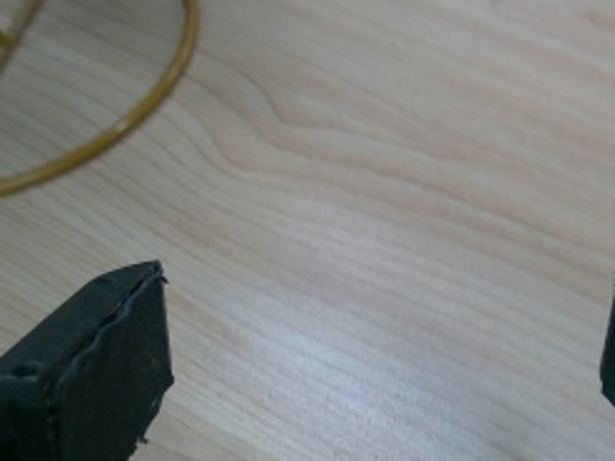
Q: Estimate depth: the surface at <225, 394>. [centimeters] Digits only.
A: 14.6
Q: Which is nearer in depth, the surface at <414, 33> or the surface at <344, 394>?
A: surface at <344, 394>
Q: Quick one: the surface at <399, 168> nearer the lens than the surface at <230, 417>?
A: Nope.
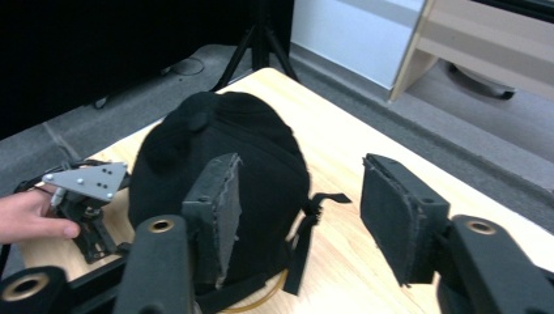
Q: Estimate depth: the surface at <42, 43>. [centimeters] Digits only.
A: 112.6
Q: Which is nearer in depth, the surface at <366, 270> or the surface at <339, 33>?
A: surface at <366, 270>
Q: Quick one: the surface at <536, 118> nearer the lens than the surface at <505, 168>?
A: Nope.
